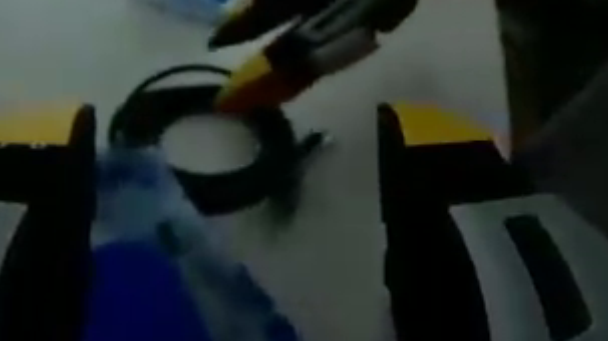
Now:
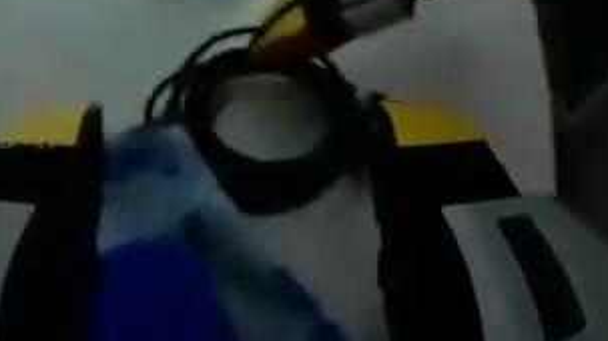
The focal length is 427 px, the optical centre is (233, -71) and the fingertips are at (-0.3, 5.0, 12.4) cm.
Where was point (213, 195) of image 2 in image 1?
[183, 204]
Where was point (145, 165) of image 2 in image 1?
[127, 177]
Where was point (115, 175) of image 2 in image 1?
[103, 182]
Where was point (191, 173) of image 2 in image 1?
[165, 185]
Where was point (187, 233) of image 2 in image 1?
[162, 238]
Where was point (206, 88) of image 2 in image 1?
[181, 114]
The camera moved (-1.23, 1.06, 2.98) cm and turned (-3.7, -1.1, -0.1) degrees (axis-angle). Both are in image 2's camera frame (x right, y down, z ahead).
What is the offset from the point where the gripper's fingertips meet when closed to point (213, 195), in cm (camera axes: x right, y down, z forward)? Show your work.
Match in image 1: (183, 204)
Lens distortion: too large to triangulate
Estimated depth ~ 15.3 cm
Right of the camera ~ -0.8 cm
Down from the camera ~ 11.1 cm
From the fingertips = (right, down, depth) - fingertips = (-0.8, 11.1, 15.3) - (-0.3, 5.0, 12.4) = (-0.5, 6.1, 2.9) cm
Between the fingers? no
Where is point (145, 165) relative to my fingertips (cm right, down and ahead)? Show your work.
Match in image 1: (127, 177)
Lens distortion: too large to triangulate
Estimated depth ~ 16.1 cm
Right of the camera ~ -3.8 cm
Down from the camera ~ 10.2 cm
From the fingertips = (right, down, depth) - fingertips = (-3.8, 10.2, 16.1) - (-0.3, 5.0, 12.4) = (-3.5, 5.2, 3.7) cm
Between the fingers? no
